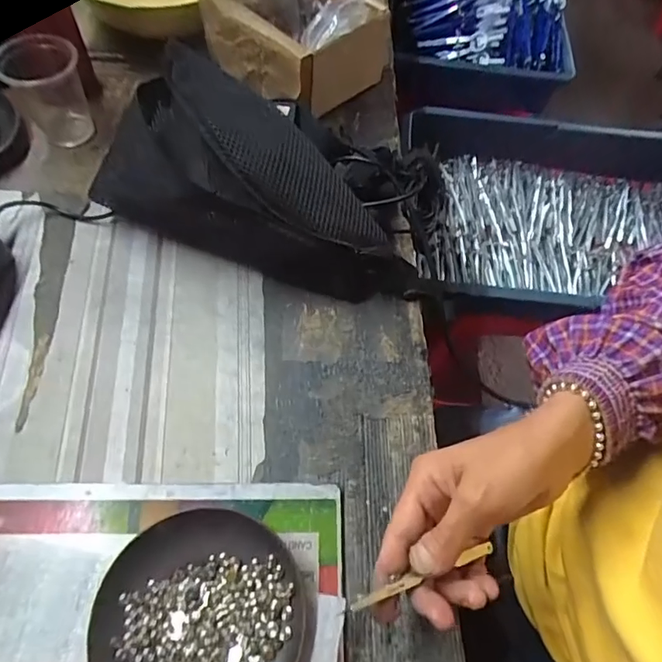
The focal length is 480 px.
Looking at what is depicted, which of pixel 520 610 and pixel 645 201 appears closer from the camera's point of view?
pixel 520 610

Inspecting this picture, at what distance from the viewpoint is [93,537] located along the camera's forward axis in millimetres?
305

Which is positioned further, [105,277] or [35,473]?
[105,277]

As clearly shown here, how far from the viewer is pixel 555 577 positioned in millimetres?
364

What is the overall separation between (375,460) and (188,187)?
239 millimetres

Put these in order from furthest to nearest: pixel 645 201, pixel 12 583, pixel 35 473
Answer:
pixel 645 201 > pixel 35 473 > pixel 12 583

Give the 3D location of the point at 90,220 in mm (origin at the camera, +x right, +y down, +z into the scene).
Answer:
(-208, -95, 417)

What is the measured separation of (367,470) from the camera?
0.34 metres

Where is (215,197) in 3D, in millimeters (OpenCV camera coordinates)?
(-84, -97, 349)

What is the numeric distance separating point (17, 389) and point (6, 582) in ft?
0.42

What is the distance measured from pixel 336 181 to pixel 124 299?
7.78 inches

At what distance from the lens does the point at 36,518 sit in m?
0.31

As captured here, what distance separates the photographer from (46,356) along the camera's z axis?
0.36m

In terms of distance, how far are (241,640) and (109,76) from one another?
20.18 inches

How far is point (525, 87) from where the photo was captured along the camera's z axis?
0.73 metres

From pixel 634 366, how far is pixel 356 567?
0.21m

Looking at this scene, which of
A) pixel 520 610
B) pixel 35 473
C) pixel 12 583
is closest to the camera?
pixel 12 583

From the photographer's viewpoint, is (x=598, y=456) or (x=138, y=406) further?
(x=138, y=406)

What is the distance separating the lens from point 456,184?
644mm

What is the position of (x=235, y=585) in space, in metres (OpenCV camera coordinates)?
(-0.057, 0.152, 0.289)

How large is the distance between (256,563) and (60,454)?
15.5 cm

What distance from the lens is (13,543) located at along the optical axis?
0.30 meters

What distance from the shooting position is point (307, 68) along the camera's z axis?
43.3 cm
